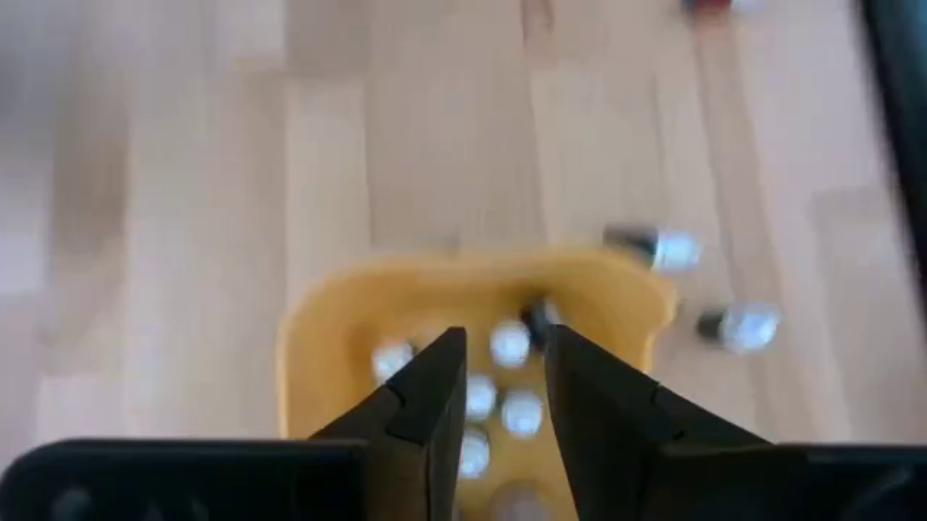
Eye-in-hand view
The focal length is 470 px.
Prompt: How far ahead of your fingertips is the orange tray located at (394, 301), counting only the way the gripper faces, in centimeters? Format: JSON
Response: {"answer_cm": 10.0}

Prompt: how much to nudge the hand left or right for the orange tray
In centimeters, please. Format: JSON Count right as positive.
Response: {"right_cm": -4.4}

